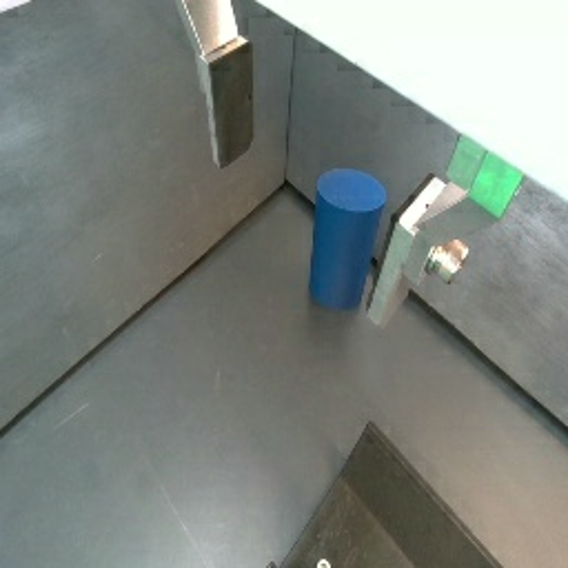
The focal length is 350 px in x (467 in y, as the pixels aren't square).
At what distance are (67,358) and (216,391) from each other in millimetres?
132

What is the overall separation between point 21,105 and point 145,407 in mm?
210

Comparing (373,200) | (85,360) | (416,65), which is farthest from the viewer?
(85,360)

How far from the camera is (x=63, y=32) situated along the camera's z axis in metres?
0.29

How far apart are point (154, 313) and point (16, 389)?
11.8 centimetres

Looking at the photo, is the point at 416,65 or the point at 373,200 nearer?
the point at 416,65

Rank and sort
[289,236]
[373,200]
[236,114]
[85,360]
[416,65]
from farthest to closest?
[289,236], [85,360], [373,200], [236,114], [416,65]

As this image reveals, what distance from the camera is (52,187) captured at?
290 mm

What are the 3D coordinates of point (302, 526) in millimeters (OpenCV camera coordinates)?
(19, 132, 254)

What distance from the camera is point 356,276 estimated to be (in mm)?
303

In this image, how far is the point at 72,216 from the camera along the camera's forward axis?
0.980 ft

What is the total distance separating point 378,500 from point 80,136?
32.8cm

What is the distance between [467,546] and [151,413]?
242mm

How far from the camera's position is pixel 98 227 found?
0.31 m

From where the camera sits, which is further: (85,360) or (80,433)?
(85,360)

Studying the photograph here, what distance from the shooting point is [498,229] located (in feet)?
0.98

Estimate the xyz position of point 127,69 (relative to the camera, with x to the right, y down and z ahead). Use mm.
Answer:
(-138, -149, 317)

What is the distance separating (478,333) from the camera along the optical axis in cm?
30.6

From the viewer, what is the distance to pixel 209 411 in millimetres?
294

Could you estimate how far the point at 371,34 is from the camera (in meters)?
0.08

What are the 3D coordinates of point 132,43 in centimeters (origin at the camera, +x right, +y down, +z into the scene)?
(-13.4, -16.9, 31.8)

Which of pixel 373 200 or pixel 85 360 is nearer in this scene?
pixel 373 200

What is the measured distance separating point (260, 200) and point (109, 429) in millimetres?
229
